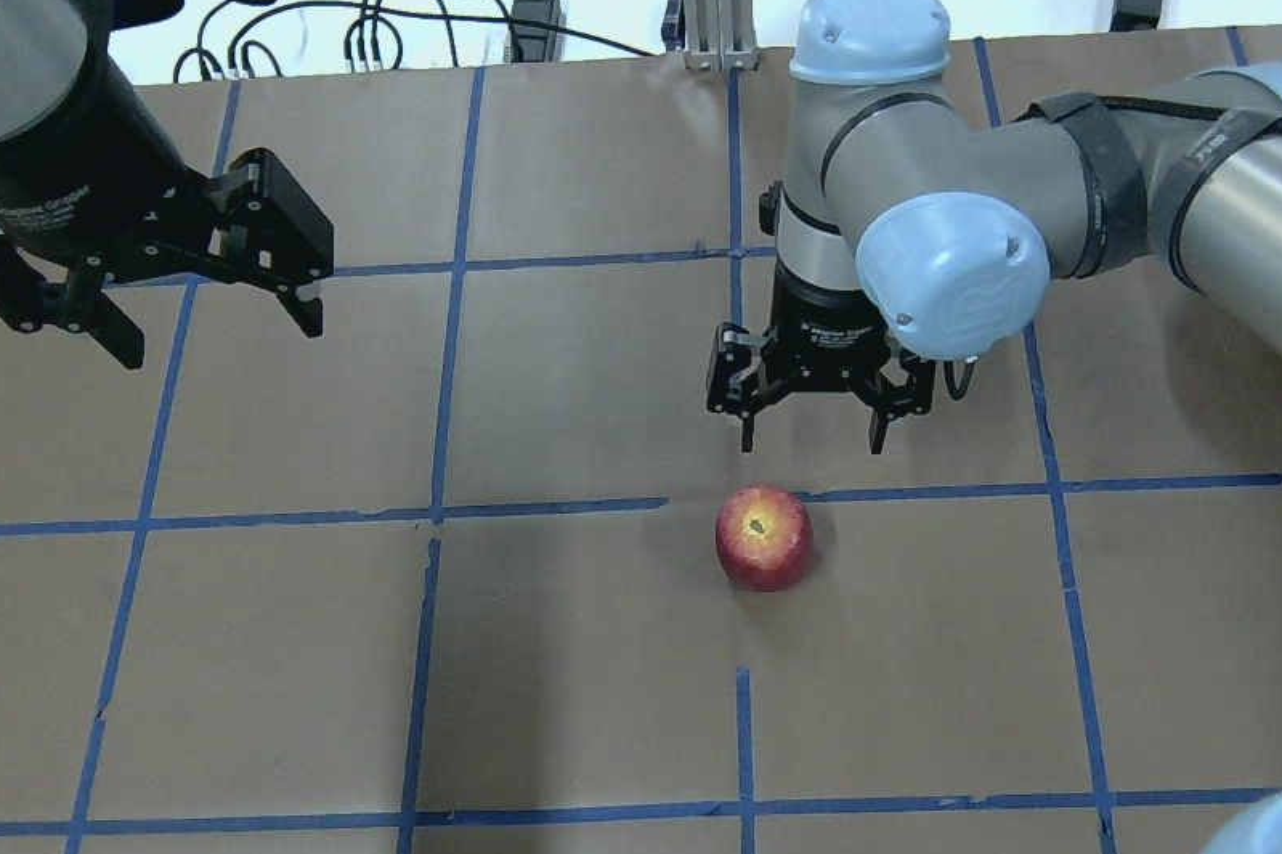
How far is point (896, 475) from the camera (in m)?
0.886
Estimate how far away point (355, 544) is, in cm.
88.9
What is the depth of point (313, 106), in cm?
108.6
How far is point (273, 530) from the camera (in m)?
0.898
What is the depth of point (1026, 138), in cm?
50.4
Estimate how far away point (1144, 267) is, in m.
0.951
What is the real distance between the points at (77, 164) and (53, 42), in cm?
4.3
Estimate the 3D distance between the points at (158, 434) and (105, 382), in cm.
7.4
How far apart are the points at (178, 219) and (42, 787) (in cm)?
55.1
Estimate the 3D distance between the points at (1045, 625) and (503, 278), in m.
0.542
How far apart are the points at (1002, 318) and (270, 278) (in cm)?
33.2
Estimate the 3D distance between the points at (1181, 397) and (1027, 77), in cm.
35.3
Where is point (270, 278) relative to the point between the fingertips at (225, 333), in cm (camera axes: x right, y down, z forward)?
4.2, -1.6, -5.1
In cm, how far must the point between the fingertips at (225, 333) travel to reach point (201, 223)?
9.5
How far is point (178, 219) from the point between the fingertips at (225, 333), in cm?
9.9
